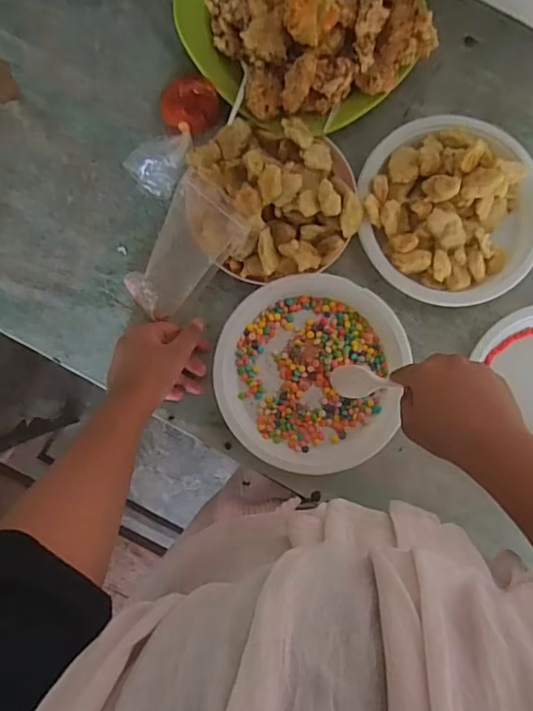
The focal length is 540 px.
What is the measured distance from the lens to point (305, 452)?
57.5 cm

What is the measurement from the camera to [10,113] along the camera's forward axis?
599 millimetres

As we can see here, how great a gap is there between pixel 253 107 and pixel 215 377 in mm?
286

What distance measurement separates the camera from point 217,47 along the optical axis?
0.600 meters

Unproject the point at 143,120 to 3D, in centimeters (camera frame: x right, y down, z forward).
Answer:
(-13.6, -25.8, 60.5)

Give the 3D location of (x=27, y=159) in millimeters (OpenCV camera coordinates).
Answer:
(-262, -213, 595)

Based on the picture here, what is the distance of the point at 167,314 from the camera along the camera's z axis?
576mm

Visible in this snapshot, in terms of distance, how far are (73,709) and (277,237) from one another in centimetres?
46.7

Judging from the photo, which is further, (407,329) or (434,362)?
(407,329)

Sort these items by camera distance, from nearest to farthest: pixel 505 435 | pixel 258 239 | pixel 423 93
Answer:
pixel 505 435
pixel 258 239
pixel 423 93

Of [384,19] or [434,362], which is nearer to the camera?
[434,362]

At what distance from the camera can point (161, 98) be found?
0.607 meters

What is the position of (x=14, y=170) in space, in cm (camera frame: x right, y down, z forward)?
(-27.5, -20.0, 59.2)

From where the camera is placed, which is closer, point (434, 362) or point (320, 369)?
point (434, 362)

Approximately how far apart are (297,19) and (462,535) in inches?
19.63

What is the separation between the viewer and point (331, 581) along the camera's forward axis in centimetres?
23.4

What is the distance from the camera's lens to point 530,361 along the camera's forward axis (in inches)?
23.65

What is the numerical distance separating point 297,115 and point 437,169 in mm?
159

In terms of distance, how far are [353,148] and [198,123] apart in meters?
0.172

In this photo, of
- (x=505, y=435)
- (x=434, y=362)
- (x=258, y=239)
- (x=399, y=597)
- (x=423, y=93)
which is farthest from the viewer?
(x=423, y=93)

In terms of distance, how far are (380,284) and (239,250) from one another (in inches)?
6.27

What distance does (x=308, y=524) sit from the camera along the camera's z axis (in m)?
0.355

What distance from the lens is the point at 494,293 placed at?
0.592 metres
